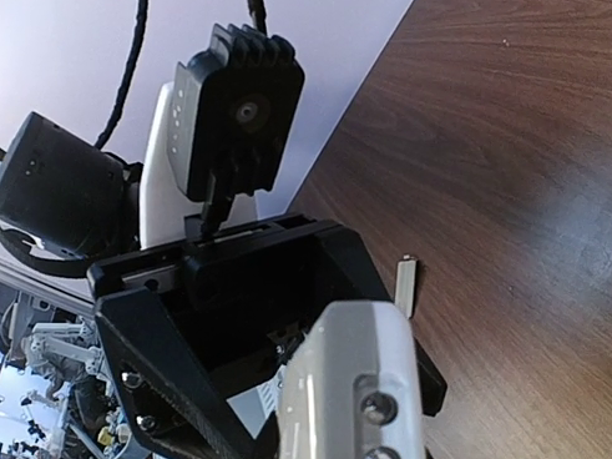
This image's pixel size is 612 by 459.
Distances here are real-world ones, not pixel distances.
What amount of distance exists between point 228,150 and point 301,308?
0.081 meters

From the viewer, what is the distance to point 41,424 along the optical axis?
291.1 cm

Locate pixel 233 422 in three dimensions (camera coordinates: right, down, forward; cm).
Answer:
(-2.0, 5.1, 10.4)

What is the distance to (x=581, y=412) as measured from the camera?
216 mm

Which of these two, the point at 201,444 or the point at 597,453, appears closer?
the point at 201,444

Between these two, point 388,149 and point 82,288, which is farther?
point 82,288

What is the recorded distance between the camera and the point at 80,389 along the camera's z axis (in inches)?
116.85

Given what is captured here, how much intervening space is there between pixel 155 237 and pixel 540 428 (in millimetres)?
266

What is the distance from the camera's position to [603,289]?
234 millimetres

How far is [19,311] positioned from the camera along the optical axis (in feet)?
2.445

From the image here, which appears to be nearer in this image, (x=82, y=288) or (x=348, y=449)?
(x=348, y=449)

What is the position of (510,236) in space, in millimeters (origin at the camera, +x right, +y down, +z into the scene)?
(168, 7, 321)

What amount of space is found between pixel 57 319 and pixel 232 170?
1396 millimetres

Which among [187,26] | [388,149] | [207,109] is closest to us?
[207,109]

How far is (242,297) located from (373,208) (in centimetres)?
36.8

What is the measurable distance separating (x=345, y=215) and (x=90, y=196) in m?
0.403

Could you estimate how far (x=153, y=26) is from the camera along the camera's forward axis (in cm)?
58.3

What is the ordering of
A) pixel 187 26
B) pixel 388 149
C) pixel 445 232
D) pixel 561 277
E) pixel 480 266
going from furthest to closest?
pixel 187 26
pixel 388 149
pixel 445 232
pixel 480 266
pixel 561 277

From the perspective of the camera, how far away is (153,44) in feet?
1.950

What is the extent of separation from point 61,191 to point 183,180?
0.088m

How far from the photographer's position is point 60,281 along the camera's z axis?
710 mm

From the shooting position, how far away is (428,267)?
0.392 meters

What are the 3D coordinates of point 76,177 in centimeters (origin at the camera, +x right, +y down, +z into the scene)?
(-10.7, -2.3, 17.7)
